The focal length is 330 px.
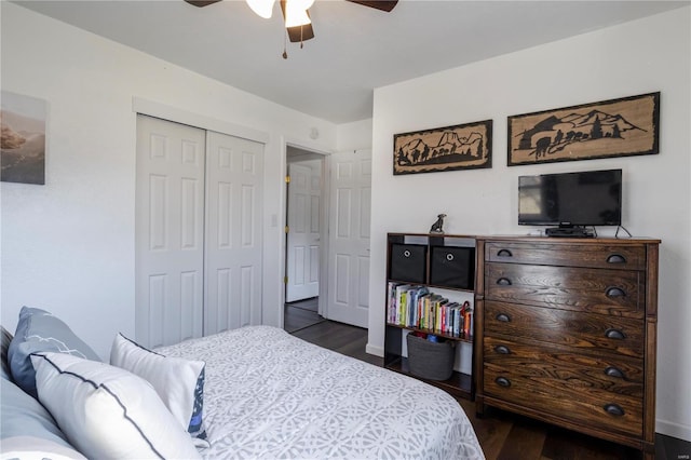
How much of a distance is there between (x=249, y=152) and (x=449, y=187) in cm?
199

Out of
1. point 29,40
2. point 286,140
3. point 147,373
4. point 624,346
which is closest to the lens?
point 147,373

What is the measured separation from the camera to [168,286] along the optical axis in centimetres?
280

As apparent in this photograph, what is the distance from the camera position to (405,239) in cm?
301

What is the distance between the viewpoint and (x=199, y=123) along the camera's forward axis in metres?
2.91

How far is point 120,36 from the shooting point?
2.35 m

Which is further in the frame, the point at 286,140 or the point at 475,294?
the point at 286,140

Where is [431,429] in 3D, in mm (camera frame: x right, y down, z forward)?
(278, 644, 1063)

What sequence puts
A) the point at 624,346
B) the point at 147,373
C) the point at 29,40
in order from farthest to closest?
1. the point at 29,40
2. the point at 624,346
3. the point at 147,373

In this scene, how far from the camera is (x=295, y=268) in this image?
204 inches

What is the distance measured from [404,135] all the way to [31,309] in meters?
2.70

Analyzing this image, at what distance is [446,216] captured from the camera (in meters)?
2.76

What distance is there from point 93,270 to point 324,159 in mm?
2747

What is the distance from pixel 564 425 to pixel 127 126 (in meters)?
3.50

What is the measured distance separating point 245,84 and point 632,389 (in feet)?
11.7

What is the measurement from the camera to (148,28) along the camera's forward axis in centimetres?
225

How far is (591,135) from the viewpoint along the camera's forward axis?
2162mm

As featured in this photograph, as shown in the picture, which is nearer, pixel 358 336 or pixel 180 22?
pixel 180 22

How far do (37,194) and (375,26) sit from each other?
2.42 metres

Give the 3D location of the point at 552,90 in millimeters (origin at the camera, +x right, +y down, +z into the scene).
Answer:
(1453, -982, 2311)

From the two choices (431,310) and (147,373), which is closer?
(147,373)

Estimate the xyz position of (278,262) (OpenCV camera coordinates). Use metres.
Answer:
(-0.74, 0.36, 3.59)

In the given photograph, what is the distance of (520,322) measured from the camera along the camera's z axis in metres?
2.01
